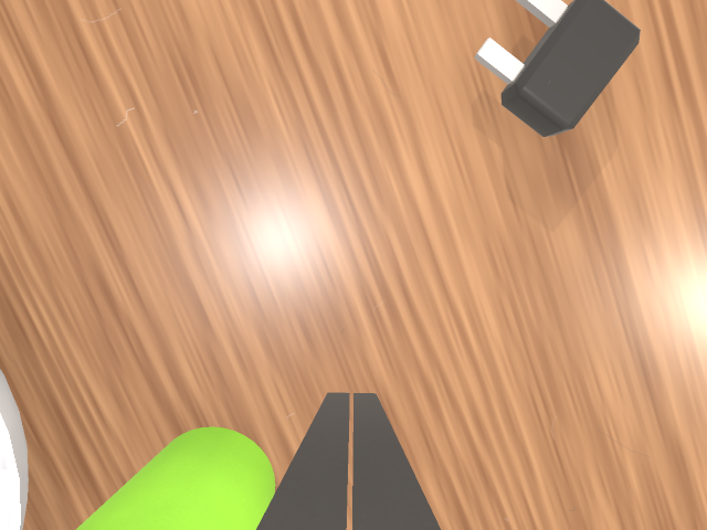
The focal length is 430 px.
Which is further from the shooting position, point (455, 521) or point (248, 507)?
point (455, 521)

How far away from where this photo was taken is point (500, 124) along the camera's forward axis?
153 mm

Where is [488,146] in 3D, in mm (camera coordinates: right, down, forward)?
(49, -43, 154)

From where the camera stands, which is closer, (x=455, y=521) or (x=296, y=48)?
(x=296, y=48)

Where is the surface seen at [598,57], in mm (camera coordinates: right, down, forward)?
(75, -64, 132)

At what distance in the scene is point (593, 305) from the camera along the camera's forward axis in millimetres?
162

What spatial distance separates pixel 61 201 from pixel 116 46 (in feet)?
0.19

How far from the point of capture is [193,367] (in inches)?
6.51

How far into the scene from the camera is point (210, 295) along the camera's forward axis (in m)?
0.16

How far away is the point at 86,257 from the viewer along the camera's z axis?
0.523 ft

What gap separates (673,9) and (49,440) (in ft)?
0.92

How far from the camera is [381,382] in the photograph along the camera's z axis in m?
0.17

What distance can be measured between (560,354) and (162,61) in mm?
181

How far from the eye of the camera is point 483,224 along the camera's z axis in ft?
0.52

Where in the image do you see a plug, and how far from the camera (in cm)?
(562,62), 13.2 cm

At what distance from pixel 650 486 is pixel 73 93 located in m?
0.27

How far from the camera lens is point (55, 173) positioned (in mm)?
155
